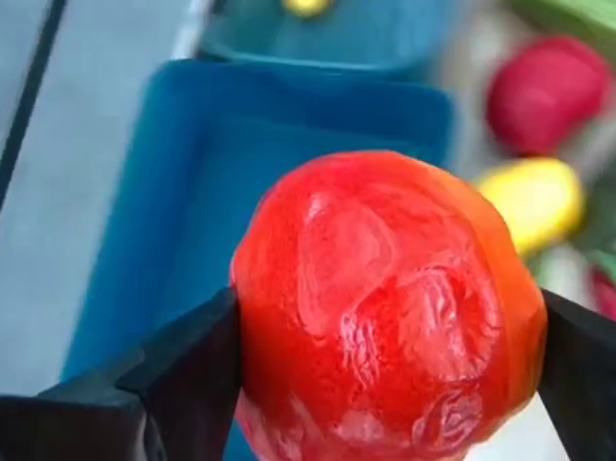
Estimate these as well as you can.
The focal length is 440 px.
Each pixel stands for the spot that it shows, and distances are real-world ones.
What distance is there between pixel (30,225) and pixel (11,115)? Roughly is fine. ~0.42 meters
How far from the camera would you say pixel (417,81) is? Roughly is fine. ~0.24 meters
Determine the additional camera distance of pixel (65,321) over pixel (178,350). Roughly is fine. ~1.29 meters
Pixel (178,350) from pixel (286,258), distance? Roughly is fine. ~0.03 meters
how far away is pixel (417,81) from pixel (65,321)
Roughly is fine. ~1.42 meters
